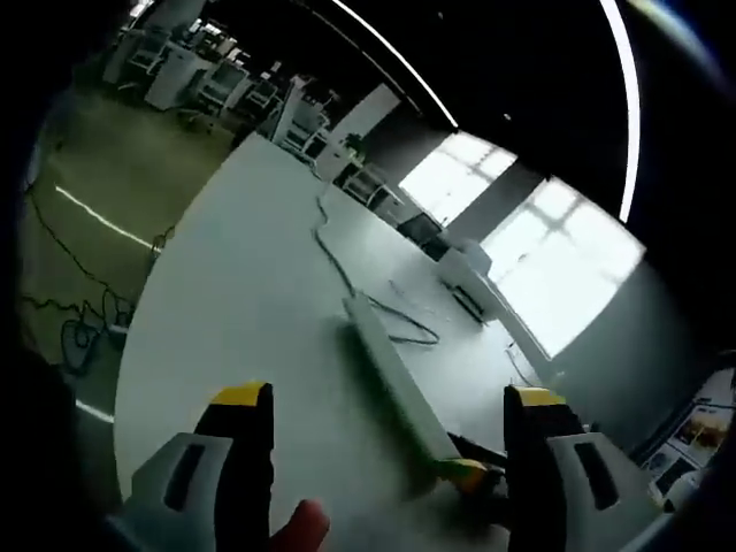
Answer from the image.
how far is the white table seen at (x=230, y=299) from the surface at (x=424, y=291) in real life
Give it in m. Answer in JSON.

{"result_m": 0.62}

what's the real distance the long white power strip seen at (x=393, y=374) to the white box-like machine seen at (x=466, y=270)
Give it in m. Answer in JSON.

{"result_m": 0.99}

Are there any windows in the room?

Yes, there are bright windows along the wall.

what is distance of the white table seen at (x=230, y=299) to the camera
Give it in m. Answer in JSON.

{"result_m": 0.19}

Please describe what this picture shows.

A fisheye view past two gripper jaws shows a long white object with a cord on a pale table, in a room with desks, chairs and bright windows.

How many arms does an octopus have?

An octopus has eight arms.

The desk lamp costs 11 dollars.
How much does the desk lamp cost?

11 dollars

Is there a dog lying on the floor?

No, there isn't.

Is the long white power strip seen at (x=393, y=374) located more distant from the camera compared to the white box-like machine seen at (x=466, y=270)? Answer in JSON.

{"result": false}

